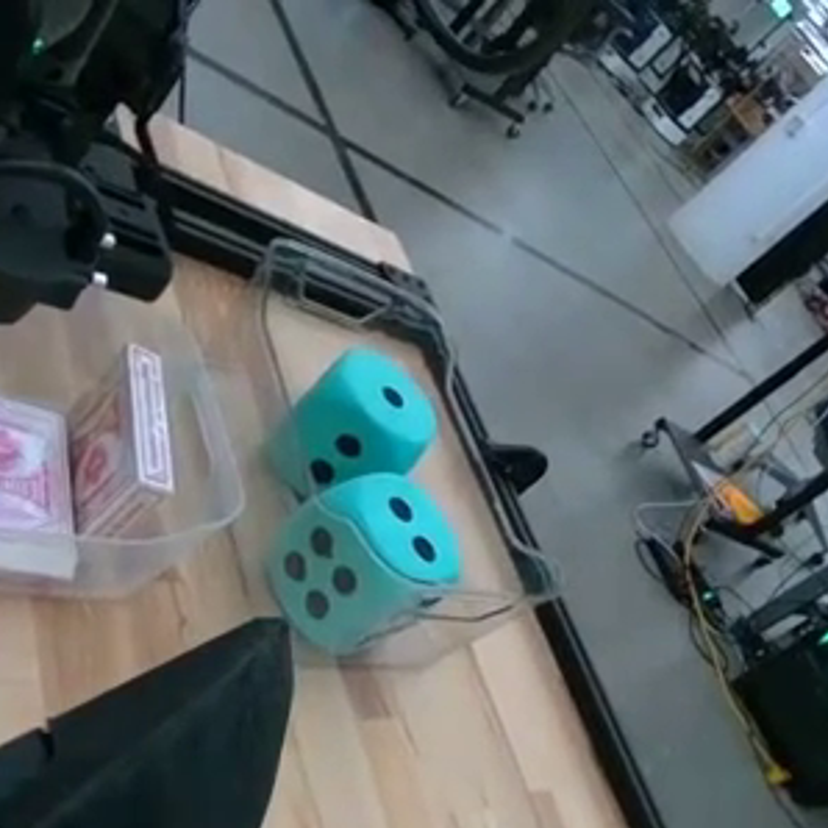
the dice @ (365, 554) measured width	4.3 inches.
camera depth of the dice @ (365, 554)	19.4 inches.
